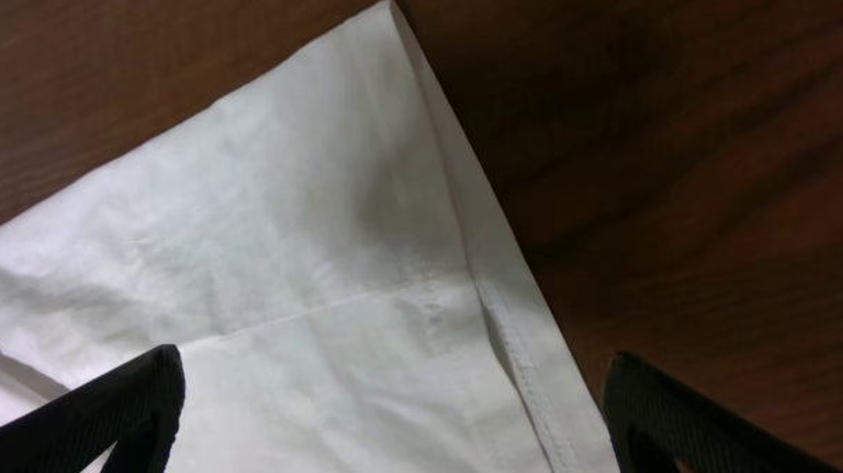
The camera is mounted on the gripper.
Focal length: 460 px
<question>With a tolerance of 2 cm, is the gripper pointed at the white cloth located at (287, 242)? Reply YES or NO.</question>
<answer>NO.</answer>
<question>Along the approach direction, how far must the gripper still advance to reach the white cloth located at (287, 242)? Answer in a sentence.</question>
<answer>Depth-wise, along the approach, the white cloth located at (287, 242) lies in front of the fingers by 0.091 m.</answer>
